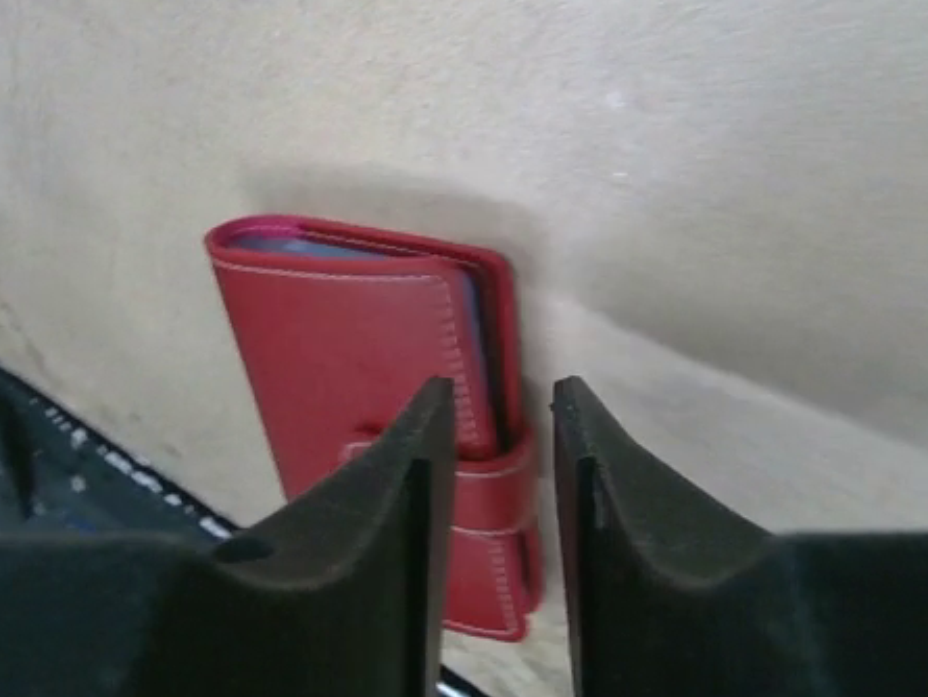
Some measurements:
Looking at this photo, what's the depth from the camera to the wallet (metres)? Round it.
approx. 0.17 m
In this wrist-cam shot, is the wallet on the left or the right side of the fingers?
left
